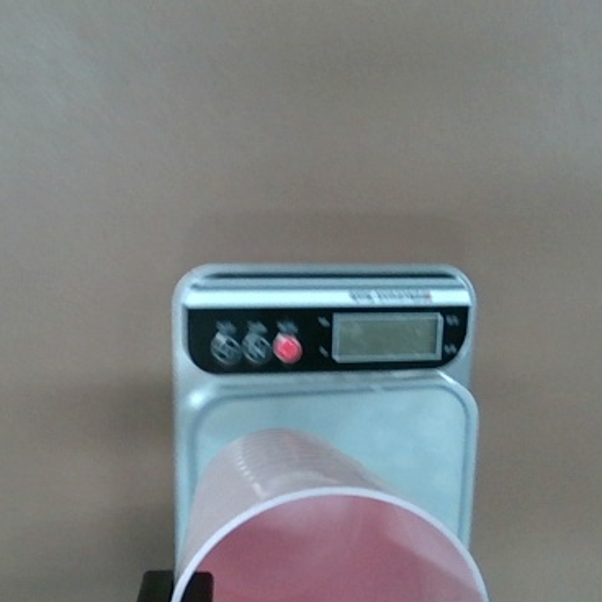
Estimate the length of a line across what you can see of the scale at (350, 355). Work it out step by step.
Real span ≈ 14.6 cm
Opposite edges: (175, 409), (475, 405)
Apparent span = √((475 - 175)² + (409 - 405)²) = 300 px
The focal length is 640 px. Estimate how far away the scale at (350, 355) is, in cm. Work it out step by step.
Depth = focal length × real span / apparent span = 640 × 14.6 / 300 = 31.1 cm
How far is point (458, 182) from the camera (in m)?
0.315
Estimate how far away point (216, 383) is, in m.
0.299
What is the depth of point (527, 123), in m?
0.313
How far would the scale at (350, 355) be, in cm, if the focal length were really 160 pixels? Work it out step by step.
Depth = focal length × real span / apparent span = 160 × 14.6 / 300 = 7.8 cm
